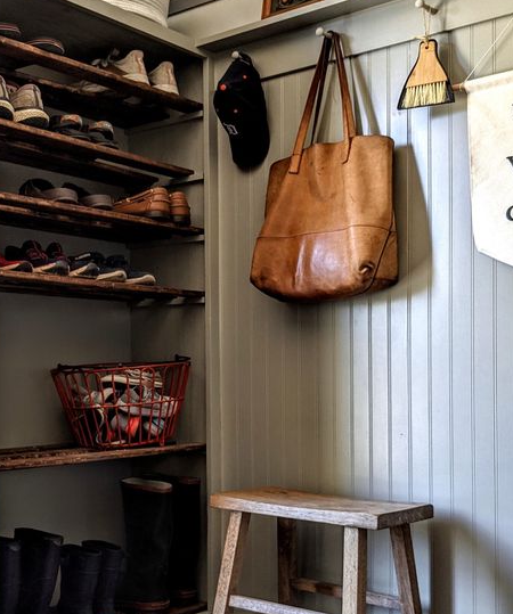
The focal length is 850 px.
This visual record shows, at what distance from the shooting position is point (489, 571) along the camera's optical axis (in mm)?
2356

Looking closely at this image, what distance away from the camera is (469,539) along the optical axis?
2.40 meters

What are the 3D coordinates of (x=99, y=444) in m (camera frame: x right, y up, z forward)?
(-0.50, -0.44, 2.66)

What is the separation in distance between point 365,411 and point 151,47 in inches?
57.5

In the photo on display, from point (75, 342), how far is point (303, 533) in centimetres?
106

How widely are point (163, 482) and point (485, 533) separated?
3.52ft

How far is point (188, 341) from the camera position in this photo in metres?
3.04

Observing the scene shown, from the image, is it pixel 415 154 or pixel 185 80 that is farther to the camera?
pixel 185 80

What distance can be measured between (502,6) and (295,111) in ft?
2.40

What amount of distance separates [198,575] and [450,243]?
146 cm

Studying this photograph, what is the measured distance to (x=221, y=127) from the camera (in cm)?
305

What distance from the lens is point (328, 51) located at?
9.03 ft

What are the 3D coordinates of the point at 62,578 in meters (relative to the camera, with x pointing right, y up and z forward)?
(-0.60, -0.84, 2.58)

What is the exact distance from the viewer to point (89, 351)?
10.2ft

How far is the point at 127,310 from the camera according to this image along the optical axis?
325cm

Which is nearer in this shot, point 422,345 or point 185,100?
point 422,345

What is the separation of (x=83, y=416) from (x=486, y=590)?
1.32 metres

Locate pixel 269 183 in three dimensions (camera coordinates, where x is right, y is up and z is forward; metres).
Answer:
(0.04, 0.40, 2.81)

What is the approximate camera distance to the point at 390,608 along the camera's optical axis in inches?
97.3

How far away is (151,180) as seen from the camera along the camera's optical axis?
3.07 meters
